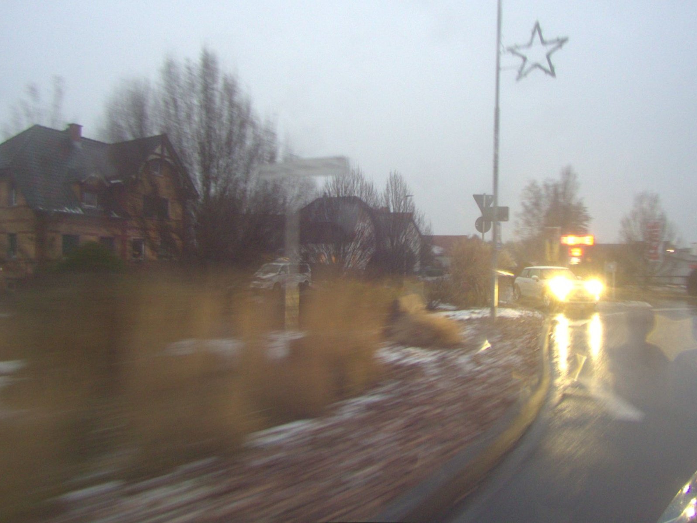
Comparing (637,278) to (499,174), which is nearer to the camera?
(499,174)

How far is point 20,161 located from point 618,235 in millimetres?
29917

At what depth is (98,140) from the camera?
985cm

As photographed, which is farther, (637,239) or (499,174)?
(637,239)

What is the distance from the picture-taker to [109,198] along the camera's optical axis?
34.3 feet

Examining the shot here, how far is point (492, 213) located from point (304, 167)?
526 cm

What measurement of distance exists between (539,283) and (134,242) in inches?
520

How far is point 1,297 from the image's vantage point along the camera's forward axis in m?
5.50

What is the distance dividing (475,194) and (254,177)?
11.0 m

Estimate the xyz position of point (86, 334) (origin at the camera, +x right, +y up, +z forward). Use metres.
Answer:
(-3.00, -0.81, 5.08)

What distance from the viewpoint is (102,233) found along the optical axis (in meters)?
9.66

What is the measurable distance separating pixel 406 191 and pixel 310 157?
67.4 feet

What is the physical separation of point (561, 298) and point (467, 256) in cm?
367

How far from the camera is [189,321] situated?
4413 mm

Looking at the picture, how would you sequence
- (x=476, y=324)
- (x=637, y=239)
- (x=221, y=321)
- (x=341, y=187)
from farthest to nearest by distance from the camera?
(x=637, y=239)
(x=341, y=187)
(x=476, y=324)
(x=221, y=321)

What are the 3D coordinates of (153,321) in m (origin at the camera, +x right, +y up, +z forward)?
(-1.85, -0.55, 4.19)

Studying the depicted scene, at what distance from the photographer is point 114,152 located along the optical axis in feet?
34.1

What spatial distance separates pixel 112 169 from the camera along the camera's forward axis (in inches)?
371

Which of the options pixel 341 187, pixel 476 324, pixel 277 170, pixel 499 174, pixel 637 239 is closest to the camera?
pixel 277 170

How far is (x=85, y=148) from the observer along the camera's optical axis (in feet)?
33.3

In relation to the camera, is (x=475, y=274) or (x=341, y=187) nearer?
(x=475, y=274)

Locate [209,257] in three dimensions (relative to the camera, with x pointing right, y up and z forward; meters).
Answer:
(-3.57, 0.09, 11.33)

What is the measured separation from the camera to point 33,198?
1017cm
